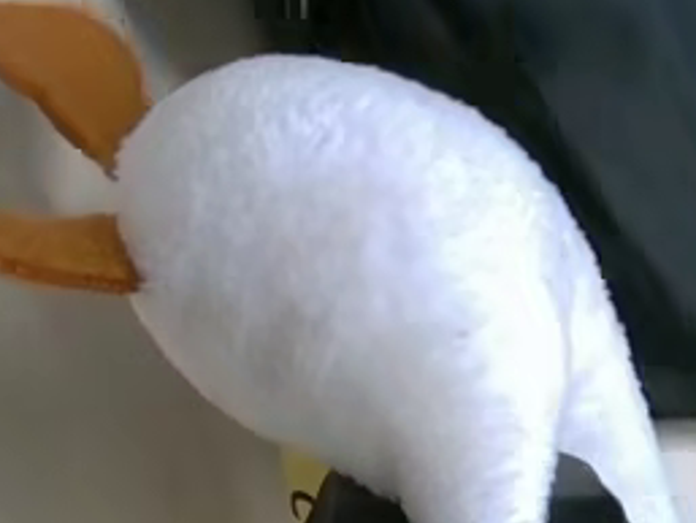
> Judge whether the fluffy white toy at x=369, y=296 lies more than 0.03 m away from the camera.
yes
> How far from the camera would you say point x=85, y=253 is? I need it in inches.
4
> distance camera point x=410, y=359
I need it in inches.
3
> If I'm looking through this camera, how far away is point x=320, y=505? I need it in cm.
7
